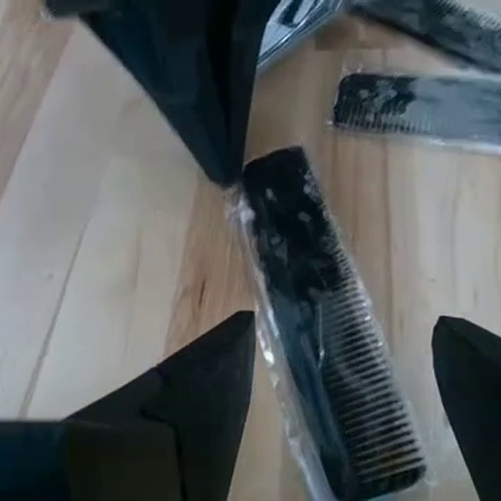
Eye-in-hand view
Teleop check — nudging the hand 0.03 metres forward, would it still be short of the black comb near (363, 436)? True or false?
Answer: false
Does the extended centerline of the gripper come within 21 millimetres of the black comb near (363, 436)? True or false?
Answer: false
